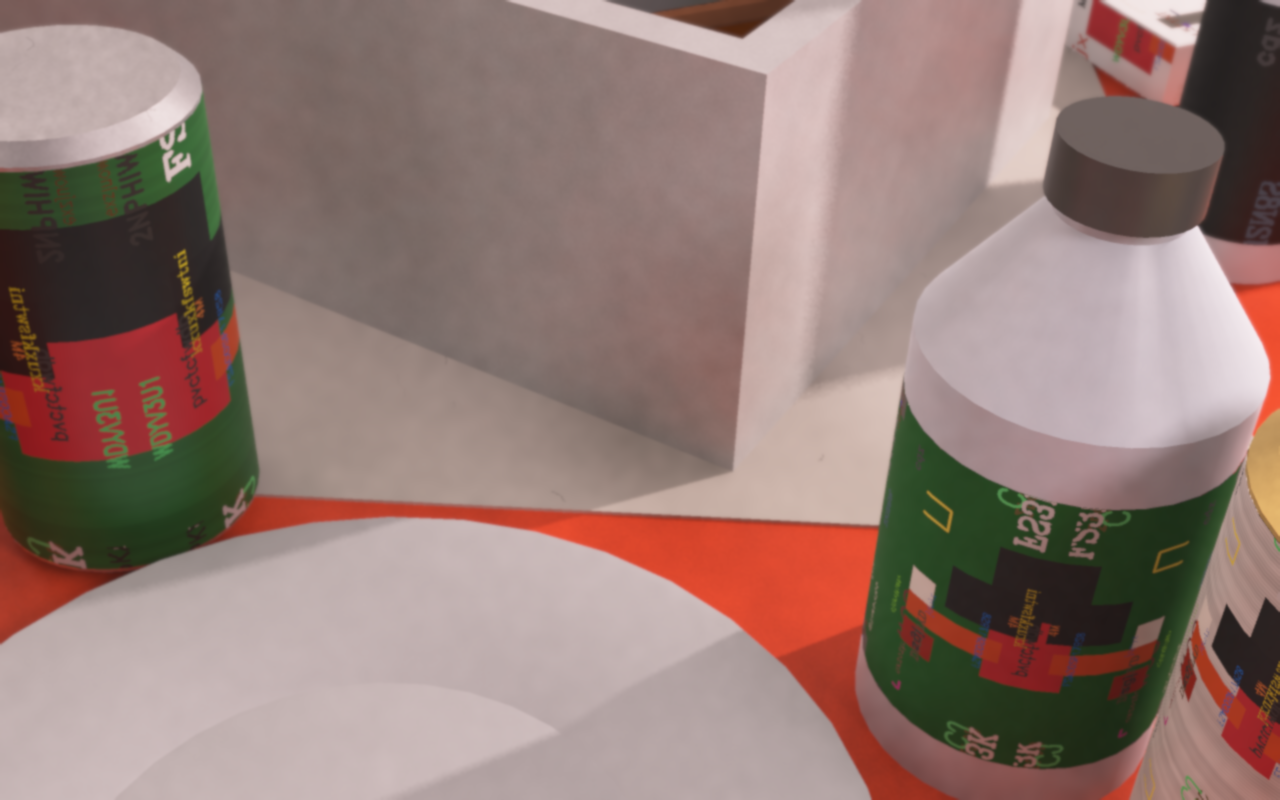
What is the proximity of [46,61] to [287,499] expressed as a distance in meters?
0.130

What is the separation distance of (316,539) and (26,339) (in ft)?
0.278

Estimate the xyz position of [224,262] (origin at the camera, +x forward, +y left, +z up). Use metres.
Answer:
(0.378, 0.100, 0.033)

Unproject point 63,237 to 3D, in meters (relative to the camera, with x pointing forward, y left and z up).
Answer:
(0.336, 0.123, 0.035)

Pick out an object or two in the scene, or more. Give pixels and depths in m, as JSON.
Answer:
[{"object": "can", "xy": [114, 306], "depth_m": 0.350}]

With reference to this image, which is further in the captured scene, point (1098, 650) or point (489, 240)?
point (489, 240)

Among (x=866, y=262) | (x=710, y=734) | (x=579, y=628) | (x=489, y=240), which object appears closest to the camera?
(x=710, y=734)

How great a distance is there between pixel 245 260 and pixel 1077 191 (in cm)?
30.3

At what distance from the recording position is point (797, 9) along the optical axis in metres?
0.396

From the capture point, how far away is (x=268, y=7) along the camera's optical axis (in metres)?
0.441

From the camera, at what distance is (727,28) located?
0.515 meters

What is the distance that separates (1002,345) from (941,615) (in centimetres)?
6.4

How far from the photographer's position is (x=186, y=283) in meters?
0.361

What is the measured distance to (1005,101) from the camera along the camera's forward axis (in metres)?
0.555

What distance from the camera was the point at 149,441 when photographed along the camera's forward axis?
0.374 meters

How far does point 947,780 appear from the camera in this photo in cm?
35.0

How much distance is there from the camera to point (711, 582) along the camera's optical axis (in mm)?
404

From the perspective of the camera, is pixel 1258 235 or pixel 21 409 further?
pixel 1258 235
